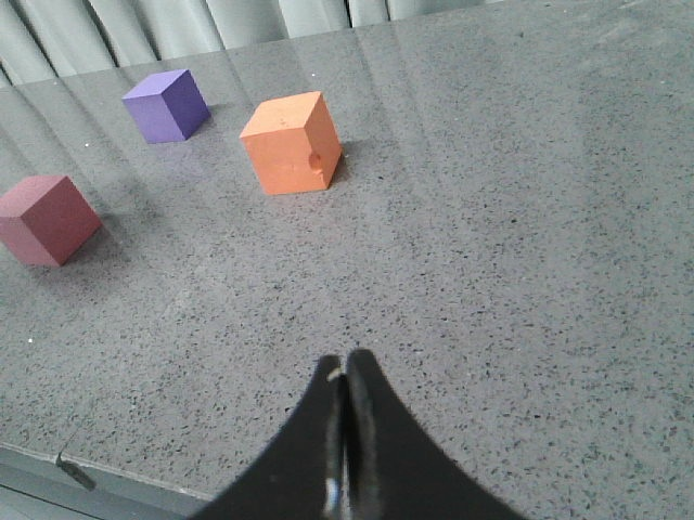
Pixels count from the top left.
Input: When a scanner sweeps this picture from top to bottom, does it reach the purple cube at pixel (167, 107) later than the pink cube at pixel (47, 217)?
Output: No
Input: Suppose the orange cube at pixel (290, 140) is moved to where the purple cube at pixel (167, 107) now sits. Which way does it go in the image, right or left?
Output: Left
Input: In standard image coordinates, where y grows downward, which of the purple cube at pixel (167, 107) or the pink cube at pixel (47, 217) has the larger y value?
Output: The pink cube
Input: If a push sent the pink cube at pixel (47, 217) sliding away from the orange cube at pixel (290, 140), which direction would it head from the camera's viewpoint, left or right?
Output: Left
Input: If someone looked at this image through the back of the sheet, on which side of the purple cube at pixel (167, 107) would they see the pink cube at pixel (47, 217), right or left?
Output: Right
